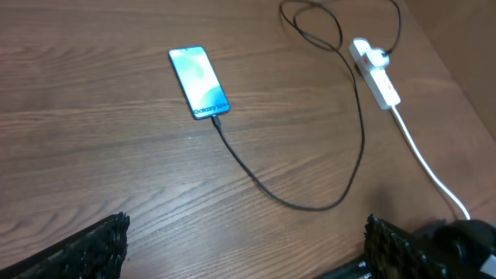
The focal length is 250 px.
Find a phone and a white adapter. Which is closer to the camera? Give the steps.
Phone: at (202, 88), depth ≈ 48.9 cm
White adapter: at (370, 60), depth ≈ 64.2 cm
Comparison: 48.9 < 64.2
Closer: phone
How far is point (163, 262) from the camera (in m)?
0.37
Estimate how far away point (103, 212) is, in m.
0.37
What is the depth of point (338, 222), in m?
0.48
